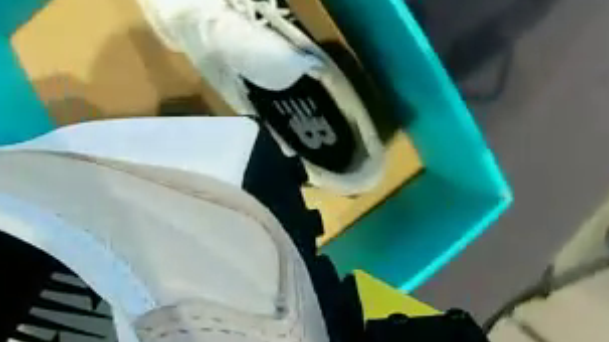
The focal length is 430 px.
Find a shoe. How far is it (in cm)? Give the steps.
Location: (212, 1)
Opposite edges: (209, 83), (300, 23)
Size in pixels = √((300 − 209)² + (83 − 23)²) = 109 px
Real size ≈ 7.7 cm
Distance = focal length × real size ÷ size in pixels = 430 × 7.7 ÷ 109 = 30.4 cm
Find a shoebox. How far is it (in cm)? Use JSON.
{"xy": [37, 41], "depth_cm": 34.3}
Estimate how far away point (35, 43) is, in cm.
34.3
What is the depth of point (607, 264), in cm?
144.6
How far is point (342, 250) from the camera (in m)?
0.385
